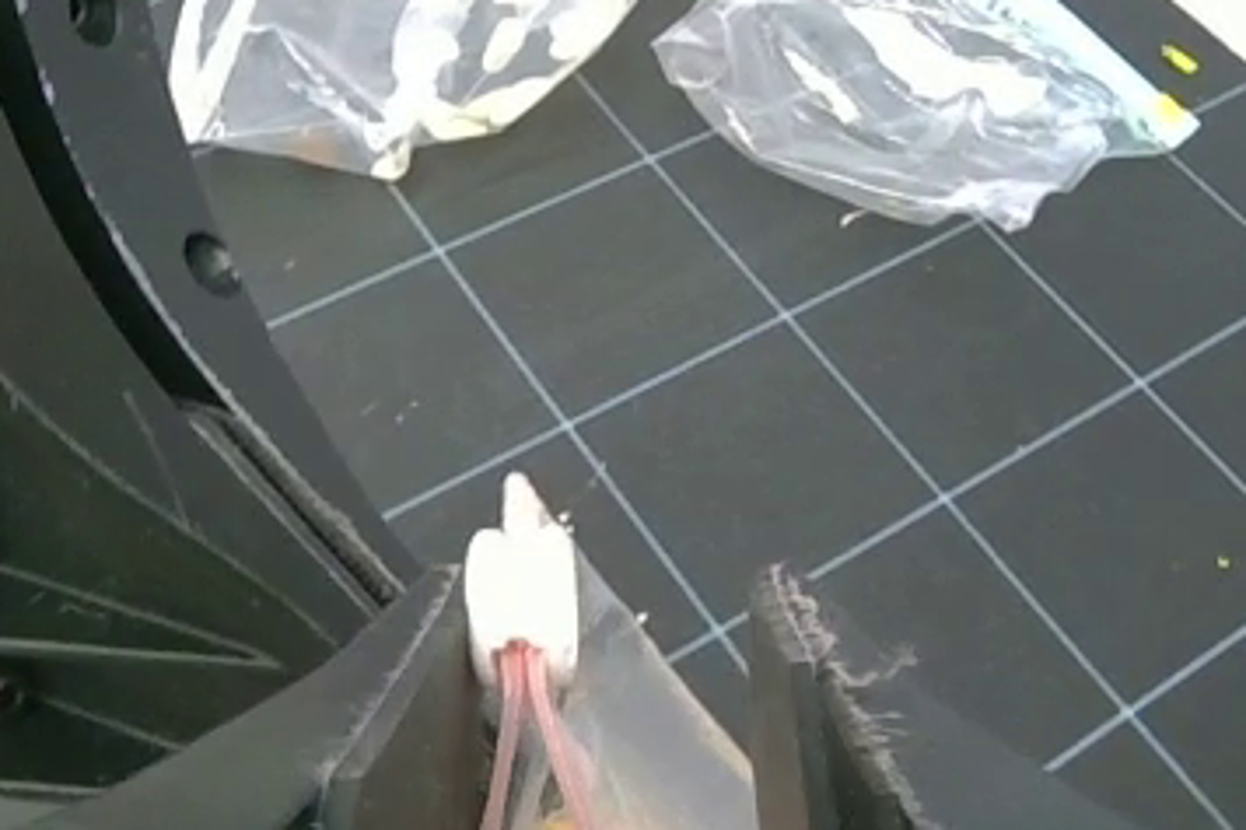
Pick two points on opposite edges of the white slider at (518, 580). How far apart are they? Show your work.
Actual span ~ 1.2 cm
Endpoints: (463, 583), (575, 577)
Span in the image = sqrt((575 - 463)**2 + (583 - 577)**2) = 112 px
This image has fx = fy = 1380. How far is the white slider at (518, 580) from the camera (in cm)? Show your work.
Depth = focal length * actual span / span in the image = 1380 * 1.2 / 112 = 14.8 cm
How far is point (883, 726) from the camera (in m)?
0.098
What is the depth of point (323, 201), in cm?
59.4
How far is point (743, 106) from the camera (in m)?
0.622
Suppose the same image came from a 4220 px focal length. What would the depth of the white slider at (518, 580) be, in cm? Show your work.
Depth = focal length * actual span / span in the image = 4220 * 1.2 / 112 = 45.2 cm
